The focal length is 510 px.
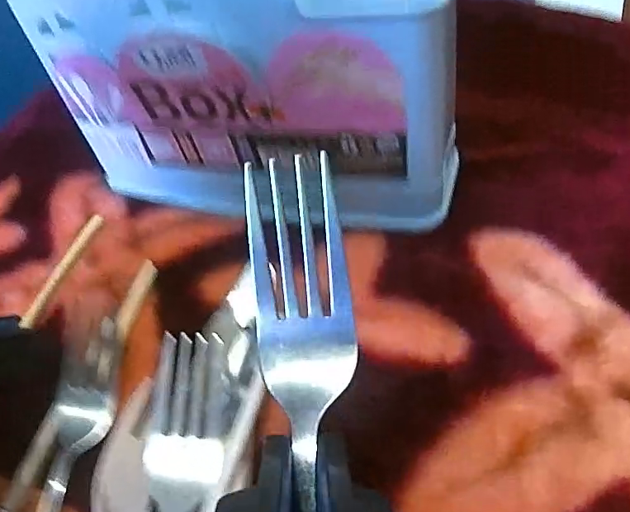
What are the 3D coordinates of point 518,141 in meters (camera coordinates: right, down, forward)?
(0.108, -0.063, 0.252)

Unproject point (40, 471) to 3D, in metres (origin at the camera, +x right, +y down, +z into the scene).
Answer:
(-0.103, 0.077, 0.156)

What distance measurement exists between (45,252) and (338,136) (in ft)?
0.530

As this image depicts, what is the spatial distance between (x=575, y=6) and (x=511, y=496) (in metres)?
1.594

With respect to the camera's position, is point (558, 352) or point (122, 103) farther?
point (122, 103)

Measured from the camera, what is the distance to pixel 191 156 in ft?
0.737

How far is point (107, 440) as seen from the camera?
16.2 centimetres

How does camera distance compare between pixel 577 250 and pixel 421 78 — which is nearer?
pixel 421 78

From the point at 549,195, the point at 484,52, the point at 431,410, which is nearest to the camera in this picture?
the point at 431,410

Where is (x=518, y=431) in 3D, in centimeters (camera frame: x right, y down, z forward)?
(6.5, 5.4, 14.5)

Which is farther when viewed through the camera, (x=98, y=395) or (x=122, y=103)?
(x=122, y=103)

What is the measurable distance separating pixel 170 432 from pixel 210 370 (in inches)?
0.96

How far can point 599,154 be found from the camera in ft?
0.783

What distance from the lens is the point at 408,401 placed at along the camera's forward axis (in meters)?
0.159

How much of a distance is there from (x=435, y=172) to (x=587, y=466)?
0.417 feet

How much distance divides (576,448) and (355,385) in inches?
3.05

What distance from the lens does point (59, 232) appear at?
0.249 metres

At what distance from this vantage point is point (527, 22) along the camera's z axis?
0.352 m

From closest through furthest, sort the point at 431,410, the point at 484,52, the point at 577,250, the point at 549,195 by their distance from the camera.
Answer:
the point at 431,410 < the point at 577,250 < the point at 549,195 < the point at 484,52

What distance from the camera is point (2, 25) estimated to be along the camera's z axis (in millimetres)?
525

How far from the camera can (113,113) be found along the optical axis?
21.9 cm

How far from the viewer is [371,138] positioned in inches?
7.47

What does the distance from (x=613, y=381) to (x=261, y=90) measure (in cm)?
16.4
